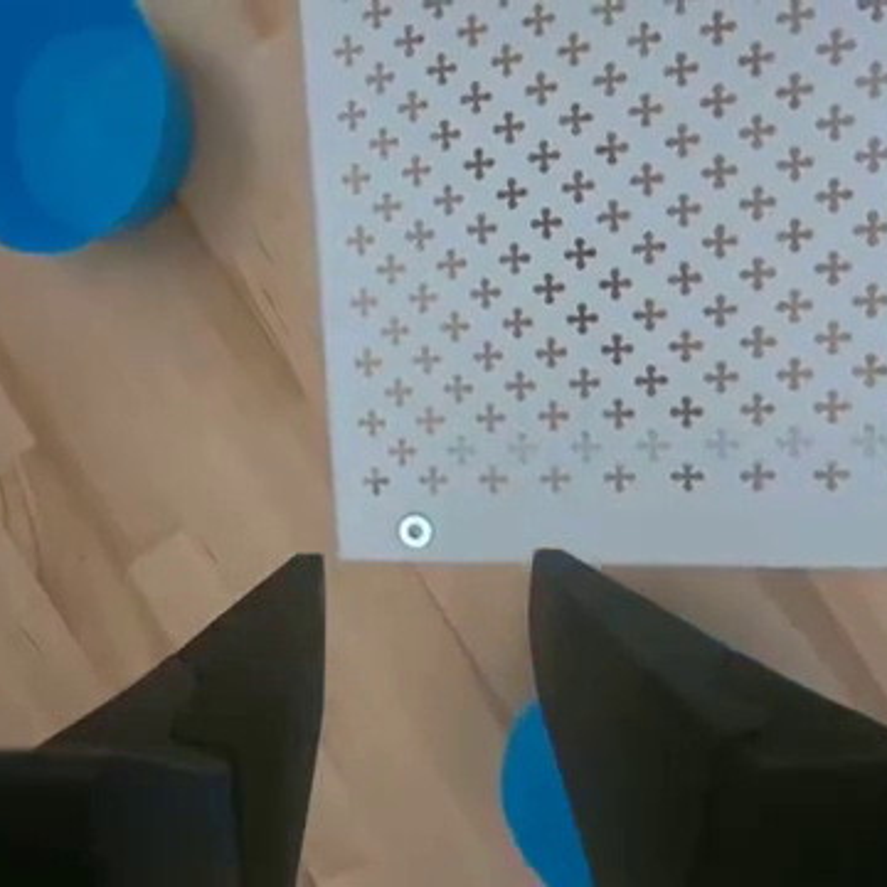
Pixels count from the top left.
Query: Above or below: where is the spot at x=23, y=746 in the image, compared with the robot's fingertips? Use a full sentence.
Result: In the image, the spot at x=23, y=746 is below the robot's fingertips.
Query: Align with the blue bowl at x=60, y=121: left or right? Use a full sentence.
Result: To center on the blue bowl at x=60, y=121, the arm must translate left.
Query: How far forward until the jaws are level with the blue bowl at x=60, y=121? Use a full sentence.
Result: The fingertips would come level with the blue bowl at x=60, y=121 after a forward move of 0.307 metres.
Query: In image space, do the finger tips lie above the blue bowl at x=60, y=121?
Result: No.
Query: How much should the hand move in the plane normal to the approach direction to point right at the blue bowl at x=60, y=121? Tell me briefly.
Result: Shift 0.151 metres left and 0.069 metres up.
